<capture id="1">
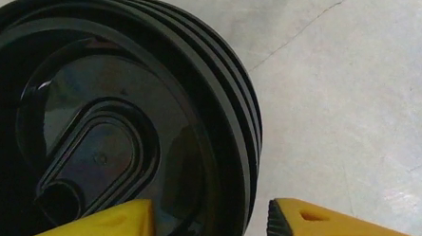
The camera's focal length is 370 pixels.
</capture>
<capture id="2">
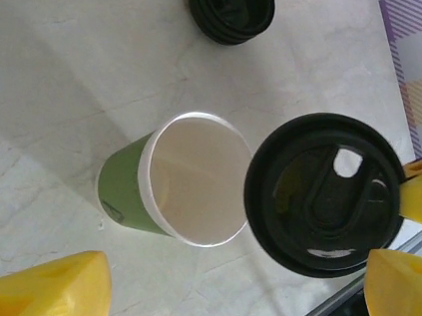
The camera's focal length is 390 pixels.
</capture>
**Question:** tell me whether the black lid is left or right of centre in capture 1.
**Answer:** Left

